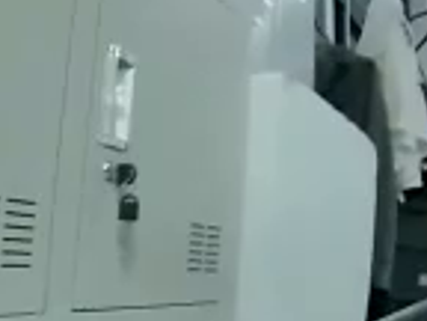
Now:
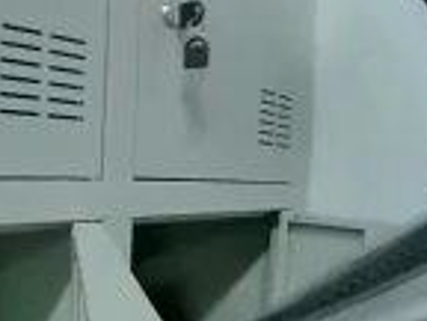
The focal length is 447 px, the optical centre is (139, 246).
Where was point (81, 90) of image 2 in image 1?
[30, 242]
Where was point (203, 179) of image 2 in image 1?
[135, 307]
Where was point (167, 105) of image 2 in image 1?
[104, 249]
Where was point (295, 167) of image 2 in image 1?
[222, 288]
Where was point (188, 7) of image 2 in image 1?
[124, 168]
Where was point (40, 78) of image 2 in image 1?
out of view
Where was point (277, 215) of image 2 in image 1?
out of view
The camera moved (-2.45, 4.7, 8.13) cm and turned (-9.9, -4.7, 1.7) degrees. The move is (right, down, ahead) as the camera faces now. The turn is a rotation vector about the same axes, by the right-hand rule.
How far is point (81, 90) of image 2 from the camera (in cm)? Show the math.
Match in image 1: (30, 242)
Lens distortion: too large to triangulate
Depth ≈ 33.0 cm
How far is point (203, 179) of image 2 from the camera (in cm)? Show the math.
Match in image 1: (135, 307)
Lens distortion: small
With the camera's turn undone = (135, 307) rotated by (9.9, 4.7, -1.7) degrees = (172, 229)
Parallax in y = 229 - 179 = 50 px
Pixels from centre = 229 - 246 = -17 px
Depth = (focal length × move down - pixels from centre × move ahead) / parallax = (447 × 4.7 - (-17) × 8.13) / 50 = (2100.9 - (-138.21)) / 50 = 2239.11 / 50 = 44.8 cm
